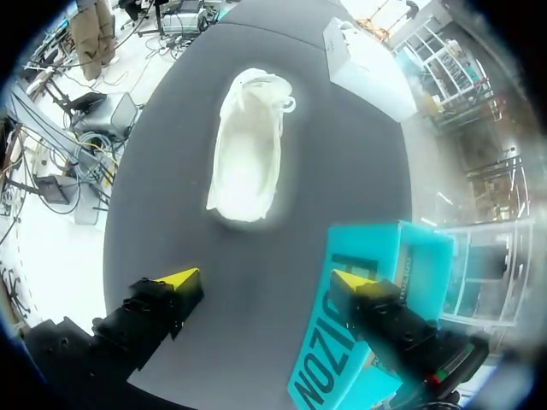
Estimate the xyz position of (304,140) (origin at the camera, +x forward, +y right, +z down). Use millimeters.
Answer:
(330, 73, -130)

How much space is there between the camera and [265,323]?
27.1 centimetres

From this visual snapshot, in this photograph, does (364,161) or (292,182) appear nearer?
(292,182)

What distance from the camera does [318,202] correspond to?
32.0 centimetres

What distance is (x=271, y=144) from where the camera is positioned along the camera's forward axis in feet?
0.745

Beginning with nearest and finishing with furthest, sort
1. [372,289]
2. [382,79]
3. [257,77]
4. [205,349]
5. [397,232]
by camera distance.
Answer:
[372,289], [257,77], [397,232], [205,349], [382,79]

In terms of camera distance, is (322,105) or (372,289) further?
(322,105)

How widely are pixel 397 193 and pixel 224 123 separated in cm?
44.7

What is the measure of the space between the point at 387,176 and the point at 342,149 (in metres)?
0.157

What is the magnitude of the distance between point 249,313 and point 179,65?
1.772 ft

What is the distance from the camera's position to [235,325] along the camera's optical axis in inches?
10.17

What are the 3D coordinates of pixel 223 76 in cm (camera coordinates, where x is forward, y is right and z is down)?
(30.6, -9.4, -28.2)

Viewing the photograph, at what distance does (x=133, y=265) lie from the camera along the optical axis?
8.97 inches

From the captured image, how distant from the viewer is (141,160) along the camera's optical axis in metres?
0.250

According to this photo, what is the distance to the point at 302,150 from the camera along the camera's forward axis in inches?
12.82

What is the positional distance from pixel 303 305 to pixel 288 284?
0.056 meters

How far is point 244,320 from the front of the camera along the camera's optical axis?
0.263m

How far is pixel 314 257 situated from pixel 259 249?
0.101 meters

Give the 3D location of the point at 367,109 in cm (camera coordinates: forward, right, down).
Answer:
(40.1, 28.3, -27.7)

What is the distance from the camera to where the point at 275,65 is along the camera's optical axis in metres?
0.343

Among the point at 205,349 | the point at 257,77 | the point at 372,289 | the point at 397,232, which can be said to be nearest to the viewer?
the point at 372,289

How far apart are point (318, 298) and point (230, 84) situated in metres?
0.455

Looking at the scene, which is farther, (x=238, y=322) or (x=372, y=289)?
(x=238, y=322)
